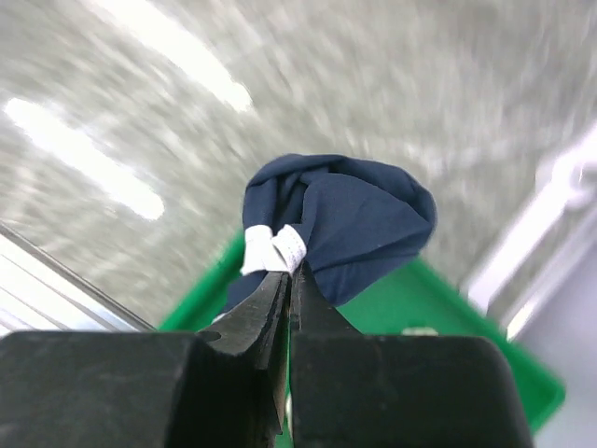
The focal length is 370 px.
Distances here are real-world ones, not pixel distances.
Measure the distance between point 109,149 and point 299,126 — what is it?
0.195 m

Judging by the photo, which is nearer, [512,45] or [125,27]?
[125,27]

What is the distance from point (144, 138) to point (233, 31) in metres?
0.141

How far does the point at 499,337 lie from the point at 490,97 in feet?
0.831

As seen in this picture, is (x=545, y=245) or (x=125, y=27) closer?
(x=125, y=27)

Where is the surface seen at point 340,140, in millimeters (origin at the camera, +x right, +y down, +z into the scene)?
(38, -86, 388)

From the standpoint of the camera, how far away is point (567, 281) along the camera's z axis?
0.462m

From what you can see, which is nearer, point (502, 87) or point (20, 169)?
point (20, 169)

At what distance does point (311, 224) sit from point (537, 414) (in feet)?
1.270

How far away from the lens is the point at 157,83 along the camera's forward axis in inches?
14.37

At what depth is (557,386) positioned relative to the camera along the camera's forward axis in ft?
1.231

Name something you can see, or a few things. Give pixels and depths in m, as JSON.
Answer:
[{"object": "underwear", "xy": [350, 219], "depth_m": 0.165}]

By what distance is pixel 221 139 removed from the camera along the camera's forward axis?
0.377m

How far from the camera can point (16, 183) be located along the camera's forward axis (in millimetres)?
364

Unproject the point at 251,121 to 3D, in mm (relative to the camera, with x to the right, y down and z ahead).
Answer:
(-56, -103, 378)

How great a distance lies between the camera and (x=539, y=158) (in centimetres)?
41.0

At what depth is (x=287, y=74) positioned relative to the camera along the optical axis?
14.78 inches

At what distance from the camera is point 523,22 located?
1.283ft
